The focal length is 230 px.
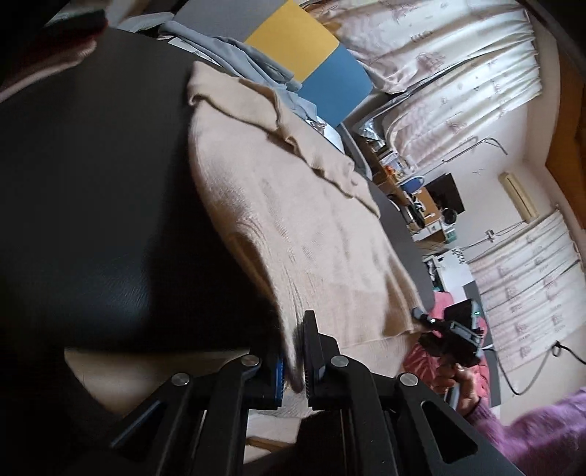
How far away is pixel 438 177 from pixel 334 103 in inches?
71.79

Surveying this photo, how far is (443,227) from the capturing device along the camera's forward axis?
7.438 feet

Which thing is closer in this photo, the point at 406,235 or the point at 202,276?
the point at 202,276

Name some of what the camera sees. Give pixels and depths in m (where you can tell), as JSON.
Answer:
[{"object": "wall air conditioner", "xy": [518, 196]}, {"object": "cluttered desk", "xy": [421, 205], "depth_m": 1.948}]

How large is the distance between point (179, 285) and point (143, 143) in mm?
138

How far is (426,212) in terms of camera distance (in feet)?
6.880

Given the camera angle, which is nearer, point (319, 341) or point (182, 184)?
point (319, 341)

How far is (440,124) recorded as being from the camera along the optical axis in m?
1.312

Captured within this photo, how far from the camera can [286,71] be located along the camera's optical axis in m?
0.745

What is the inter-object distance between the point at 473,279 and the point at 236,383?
312.9cm

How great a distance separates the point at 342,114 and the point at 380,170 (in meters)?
0.514

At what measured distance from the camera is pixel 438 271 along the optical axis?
2.455 meters

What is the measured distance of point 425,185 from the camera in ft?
7.367

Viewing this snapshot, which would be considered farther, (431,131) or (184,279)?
(431,131)

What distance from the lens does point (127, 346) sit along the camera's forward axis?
3.69 inches

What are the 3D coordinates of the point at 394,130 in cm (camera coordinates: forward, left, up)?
(137.4, -77.0, 93.8)

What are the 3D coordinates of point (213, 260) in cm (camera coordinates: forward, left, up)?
(16.3, 5.9, -0.3)

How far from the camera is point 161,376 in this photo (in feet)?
0.322
